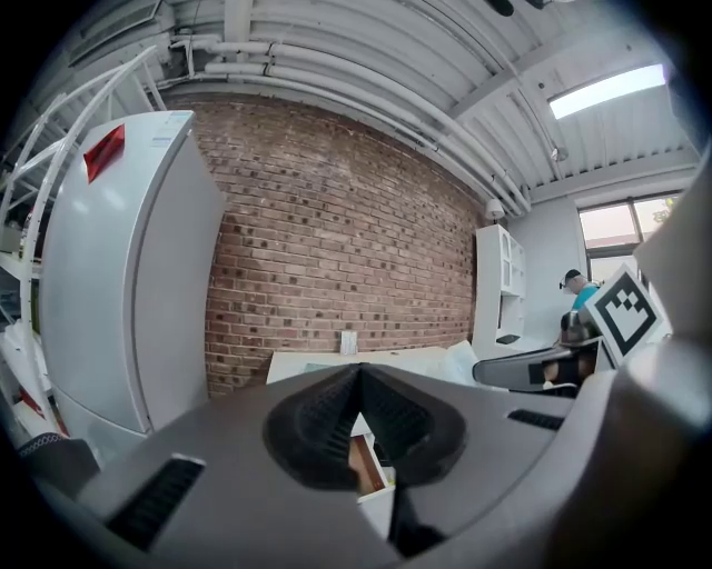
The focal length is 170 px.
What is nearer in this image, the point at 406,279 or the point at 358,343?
the point at 358,343

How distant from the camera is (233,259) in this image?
741 millimetres

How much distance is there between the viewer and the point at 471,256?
155.2 cm

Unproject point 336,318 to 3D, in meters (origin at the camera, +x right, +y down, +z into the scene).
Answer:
(-0.120, 0.196, 0.962)

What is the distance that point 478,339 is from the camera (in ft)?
4.59

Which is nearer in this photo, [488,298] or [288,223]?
[288,223]

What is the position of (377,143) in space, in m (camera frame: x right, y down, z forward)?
(0.167, -1.152, 1.120)

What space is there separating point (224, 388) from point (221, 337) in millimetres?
296

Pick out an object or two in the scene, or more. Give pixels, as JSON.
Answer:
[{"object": "open drawer", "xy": [366, 460]}]

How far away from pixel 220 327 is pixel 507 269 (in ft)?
7.69

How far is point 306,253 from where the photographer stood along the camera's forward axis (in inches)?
35.40

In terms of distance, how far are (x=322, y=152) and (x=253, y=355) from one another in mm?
1304

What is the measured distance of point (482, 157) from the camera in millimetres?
1159

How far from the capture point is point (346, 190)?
1001 mm

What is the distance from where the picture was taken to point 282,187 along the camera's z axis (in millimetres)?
838

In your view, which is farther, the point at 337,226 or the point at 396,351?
the point at 396,351

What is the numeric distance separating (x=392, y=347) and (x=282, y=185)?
1.25 metres

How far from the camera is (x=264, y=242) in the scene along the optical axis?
806 millimetres
